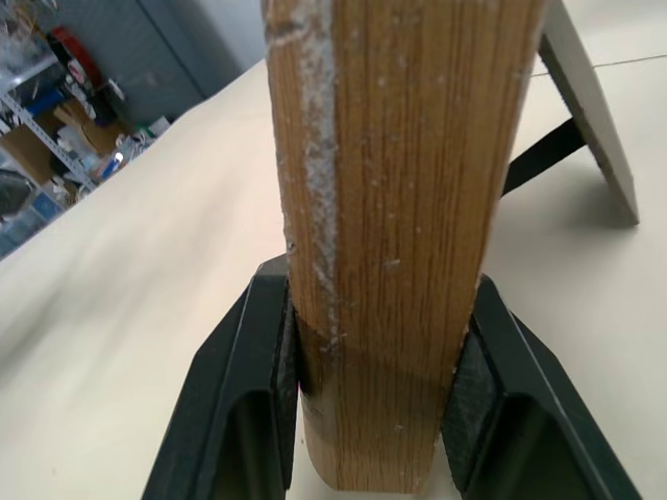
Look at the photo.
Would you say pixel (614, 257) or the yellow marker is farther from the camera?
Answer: yellow marker not found
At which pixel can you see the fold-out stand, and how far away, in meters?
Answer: (584, 109), 0.092 meters
